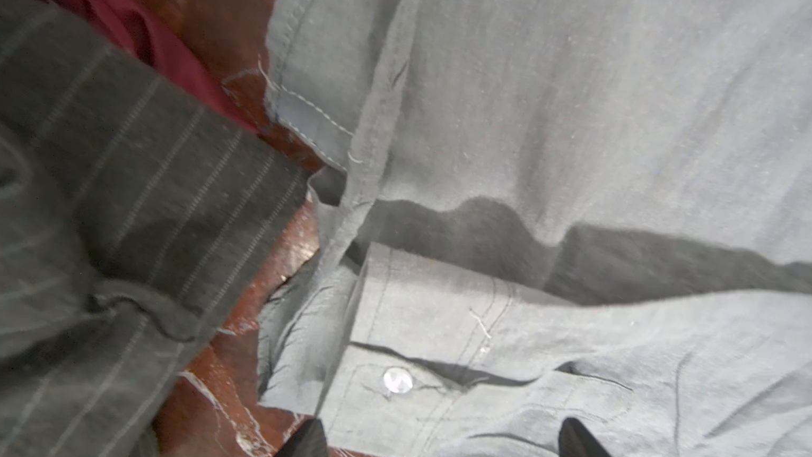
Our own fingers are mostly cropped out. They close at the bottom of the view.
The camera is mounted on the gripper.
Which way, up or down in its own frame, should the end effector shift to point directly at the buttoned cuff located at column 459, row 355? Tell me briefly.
Go down.
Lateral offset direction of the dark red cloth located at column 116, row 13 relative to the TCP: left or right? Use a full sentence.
With respect to the fingers, the dark red cloth located at column 116, row 13 is located on the left.
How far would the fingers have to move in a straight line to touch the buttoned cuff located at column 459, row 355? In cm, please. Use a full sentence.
The straight-line distance between the gripper tips and the buttoned cuff located at column 459, row 355 is 6.1 centimetres.
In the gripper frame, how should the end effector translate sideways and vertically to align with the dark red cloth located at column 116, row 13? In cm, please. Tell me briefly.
You'd move 10.0 centimetres to the left and 9.6 centimetres up.
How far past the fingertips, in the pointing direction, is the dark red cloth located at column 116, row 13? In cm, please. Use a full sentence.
To be level with the dark red cloth located at column 116, row 13, the gripper must still advance 6.9 centimetres.
